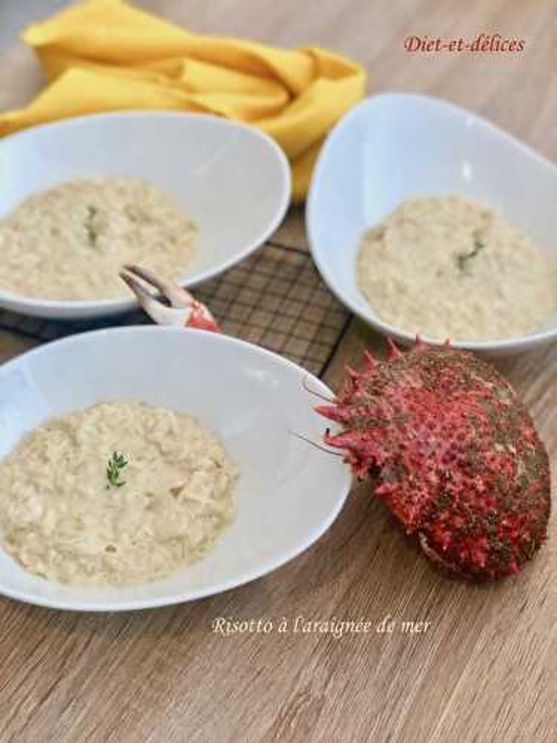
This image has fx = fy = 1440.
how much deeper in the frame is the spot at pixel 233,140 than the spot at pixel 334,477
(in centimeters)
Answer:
roughly 26.4 cm
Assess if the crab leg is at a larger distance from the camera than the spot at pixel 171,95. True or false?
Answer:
false
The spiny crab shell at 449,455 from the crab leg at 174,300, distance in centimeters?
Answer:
roughly 23.0 cm
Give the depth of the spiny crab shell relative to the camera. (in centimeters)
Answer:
roughly 84.0 cm
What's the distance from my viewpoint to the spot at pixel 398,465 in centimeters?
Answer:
roughly 84.0 cm
